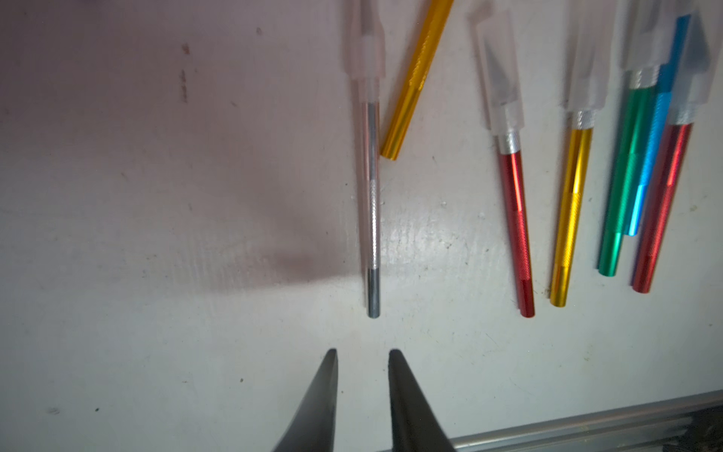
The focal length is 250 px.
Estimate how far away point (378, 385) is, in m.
0.153
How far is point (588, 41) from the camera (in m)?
0.105
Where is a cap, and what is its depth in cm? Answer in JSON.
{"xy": [495, 41], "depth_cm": 9.9}
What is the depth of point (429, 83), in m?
0.102
